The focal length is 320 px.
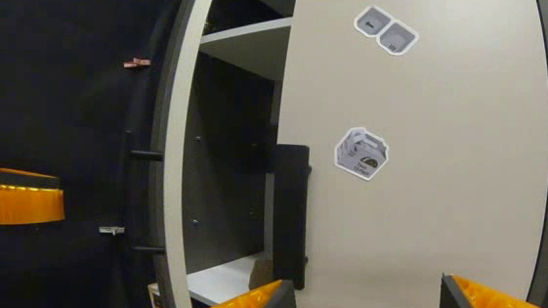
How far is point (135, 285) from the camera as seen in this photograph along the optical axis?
23.43 inches

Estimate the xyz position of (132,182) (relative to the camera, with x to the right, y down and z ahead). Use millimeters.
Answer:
(-313, 69, 625)

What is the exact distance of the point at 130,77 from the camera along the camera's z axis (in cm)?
63.4

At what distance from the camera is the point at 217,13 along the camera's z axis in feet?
1.692

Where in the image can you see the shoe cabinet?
(418, 174)

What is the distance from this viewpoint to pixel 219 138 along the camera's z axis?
569mm

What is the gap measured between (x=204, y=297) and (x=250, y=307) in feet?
1.211

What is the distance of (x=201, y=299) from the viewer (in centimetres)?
43.4

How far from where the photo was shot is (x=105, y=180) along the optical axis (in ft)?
1.898

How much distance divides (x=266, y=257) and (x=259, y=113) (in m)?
0.347

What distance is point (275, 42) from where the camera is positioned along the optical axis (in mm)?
473

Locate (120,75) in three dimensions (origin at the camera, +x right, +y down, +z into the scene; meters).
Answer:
(-0.353, -0.183, 0.612)

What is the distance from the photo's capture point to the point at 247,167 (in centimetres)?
64.4
